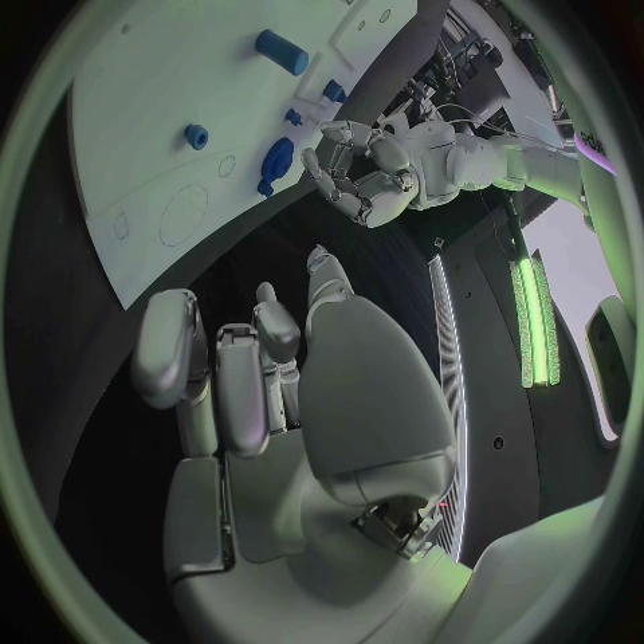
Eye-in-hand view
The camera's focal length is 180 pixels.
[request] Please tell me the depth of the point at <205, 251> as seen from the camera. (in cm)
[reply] Approx. 26 cm
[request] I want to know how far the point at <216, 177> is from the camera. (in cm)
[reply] Approx. 16 cm
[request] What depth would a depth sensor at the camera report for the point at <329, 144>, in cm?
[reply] Approx. 38 cm
